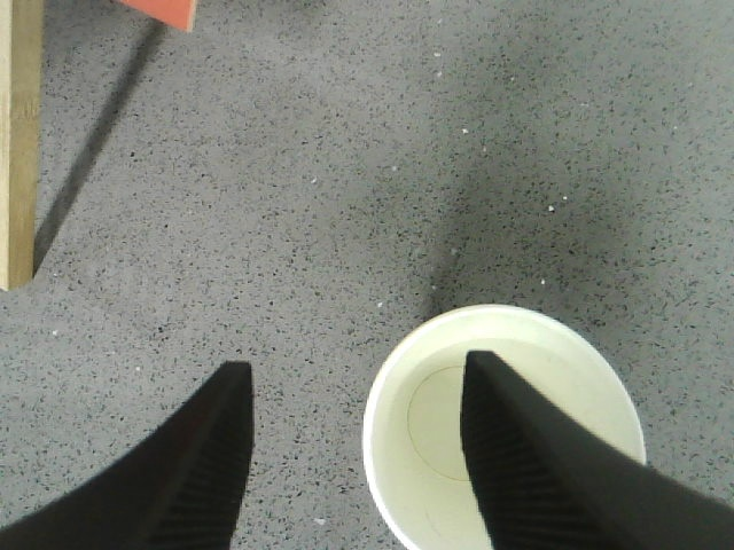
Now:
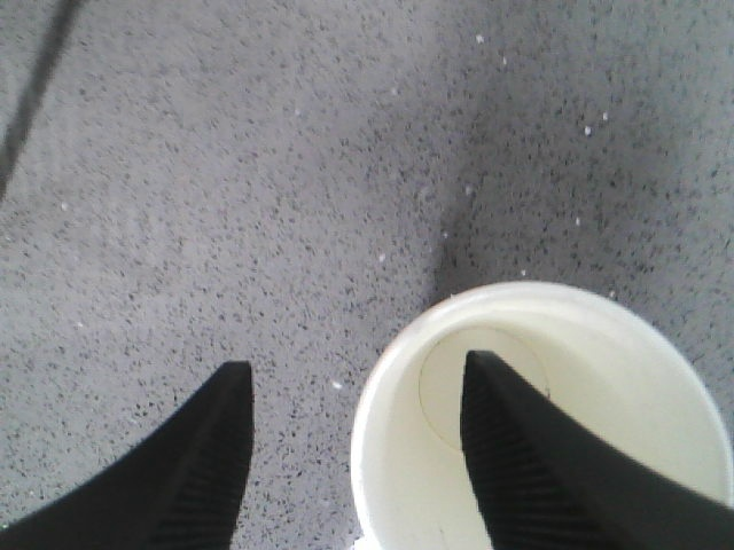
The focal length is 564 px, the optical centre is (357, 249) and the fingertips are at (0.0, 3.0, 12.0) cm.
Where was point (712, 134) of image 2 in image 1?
[651, 216]
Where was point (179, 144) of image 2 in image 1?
[212, 201]
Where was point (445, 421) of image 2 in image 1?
[430, 449]
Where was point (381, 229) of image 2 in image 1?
[380, 280]
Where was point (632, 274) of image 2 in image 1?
[587, 327]
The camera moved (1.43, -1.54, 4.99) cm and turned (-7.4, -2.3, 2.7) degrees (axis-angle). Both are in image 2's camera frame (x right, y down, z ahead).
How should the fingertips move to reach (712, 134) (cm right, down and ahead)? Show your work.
In image 1: (651, 216)
Lens distortion: small
With the camera's turn undone = (651, 216) rotated by (7.4, 2.3, -2.7) degrees = (682, 125)
Shift in x = 682 - 712 = -30 px
Pixels from centre = 682 - 357 = 325 px
Depth = (focal length · move right - pixels from centre · move ahead) / shift = (564 · 1.43 - 325 · 4.99) / (-30) = (806.52 - 1621.75) / (-30) = -815.23 / (-30) = 27.2 cm
Right of the camera ≈ 16.9 cm
Down from the camera ≈ -5.5 cm
Offset = (right, down, depth) - fingertips = (16.9, -5.5, 27.2) - (0.0, 3.0, 12.0) = (16.9, -8.5, 15.2) cm
Between the fingers? no
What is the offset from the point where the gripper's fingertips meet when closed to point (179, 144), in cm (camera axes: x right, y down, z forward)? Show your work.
In image 1: (212, 201)
Lens distortion: small
With the camera's turn undone = (212, 201) rotated by (7.4, 2.3, -2.7) degrees = (230, 134)
Shift in x = 230 - 179 = 51 px
Pixels from centre = 230 - 357 = -127 px
Depth = (focal length · move right - pixels from centre · move ahead) / shift = (564 · 1.43 - (-127) · 4.99) / 51 = (806.52 - (-633.73)) / 51 = 1440.25 / 51 = 28.2 cm
Right of the camera = (x - centre x) · depth / focal length = (179 - 357) · 28.2 / 564 = -8.9 cm
Down from the camera = (y - centre y) · depth / focal length = (144 - 249) · 28.2 / 564 = -5.2 cm
Offset = (right, down, depth) - fingertips = (-8.9, -5.2, 28.2) - (0.0, 3.0, 12.0) = (-8.9, -8.2, 16.2) cm
Between the fingers? no
